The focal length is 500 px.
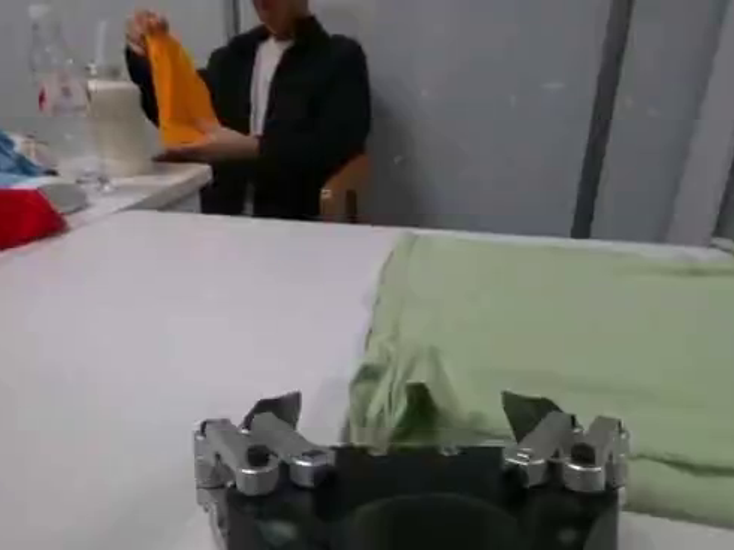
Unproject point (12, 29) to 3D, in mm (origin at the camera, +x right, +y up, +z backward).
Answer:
(-1329, 922, -1871)

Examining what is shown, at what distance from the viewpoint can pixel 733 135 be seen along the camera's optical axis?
134.2cm

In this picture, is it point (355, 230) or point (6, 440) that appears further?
point (355, 230)

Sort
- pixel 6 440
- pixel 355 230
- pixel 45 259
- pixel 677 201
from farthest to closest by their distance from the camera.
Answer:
pixel 677 201 → pixel 355 230 → pixel 45 259 → pixel 6 440

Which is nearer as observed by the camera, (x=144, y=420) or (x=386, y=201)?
(x=144, y=420)

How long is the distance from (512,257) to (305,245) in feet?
0.67

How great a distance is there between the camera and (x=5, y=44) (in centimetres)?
189.6

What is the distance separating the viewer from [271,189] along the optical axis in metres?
1.16

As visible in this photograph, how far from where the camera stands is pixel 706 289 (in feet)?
1.38

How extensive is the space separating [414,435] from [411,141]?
161.8 centimetres

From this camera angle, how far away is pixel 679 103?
1.56 meters

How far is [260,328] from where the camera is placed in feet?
1.14

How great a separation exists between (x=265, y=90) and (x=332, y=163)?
9.80 inches

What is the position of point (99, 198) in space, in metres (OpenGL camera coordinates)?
(-0.361, 0.104, -0.669)

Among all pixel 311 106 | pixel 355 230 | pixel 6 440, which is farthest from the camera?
pixel 311 106

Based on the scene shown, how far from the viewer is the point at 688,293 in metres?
0.41

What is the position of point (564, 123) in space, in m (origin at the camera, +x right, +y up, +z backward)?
(0.665, 0.511, -1.652)

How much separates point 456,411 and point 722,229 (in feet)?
4.81

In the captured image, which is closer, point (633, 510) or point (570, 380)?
point (633, 510)

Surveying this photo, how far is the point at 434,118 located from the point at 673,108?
0.77m

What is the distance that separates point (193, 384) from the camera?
28.6 cm

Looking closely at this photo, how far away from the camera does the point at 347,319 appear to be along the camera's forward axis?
363mm

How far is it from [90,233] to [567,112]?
155.4cm
